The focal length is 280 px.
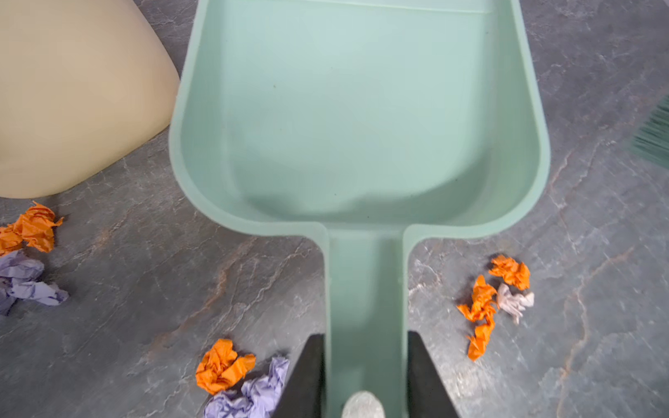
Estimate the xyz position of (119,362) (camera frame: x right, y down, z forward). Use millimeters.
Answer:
(-173, 115, 249)

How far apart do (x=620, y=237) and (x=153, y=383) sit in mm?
438

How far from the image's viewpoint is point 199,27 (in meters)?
0.117

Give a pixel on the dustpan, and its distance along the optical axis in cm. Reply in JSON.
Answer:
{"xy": [359, 99], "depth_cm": 13.1}

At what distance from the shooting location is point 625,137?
0.274 m

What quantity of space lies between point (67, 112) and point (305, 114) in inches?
7.57

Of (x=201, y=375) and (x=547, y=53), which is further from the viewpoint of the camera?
(x=547, y=53)

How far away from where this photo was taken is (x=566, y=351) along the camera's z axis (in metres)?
0.237

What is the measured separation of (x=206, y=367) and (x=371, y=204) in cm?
19.8

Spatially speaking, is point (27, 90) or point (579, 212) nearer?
point (27, 90)

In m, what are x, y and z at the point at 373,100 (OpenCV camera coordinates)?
(0.019, -0.049, 0.130)

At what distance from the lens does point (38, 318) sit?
0.258 m

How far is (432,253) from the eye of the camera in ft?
0.844

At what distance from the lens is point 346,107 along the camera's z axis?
0.131 m

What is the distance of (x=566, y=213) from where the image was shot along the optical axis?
260 mm

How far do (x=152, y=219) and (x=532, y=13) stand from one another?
1.538 feet

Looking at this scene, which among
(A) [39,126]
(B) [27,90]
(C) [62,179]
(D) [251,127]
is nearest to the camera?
(D) [251,127]

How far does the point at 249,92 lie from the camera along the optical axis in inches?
5.19
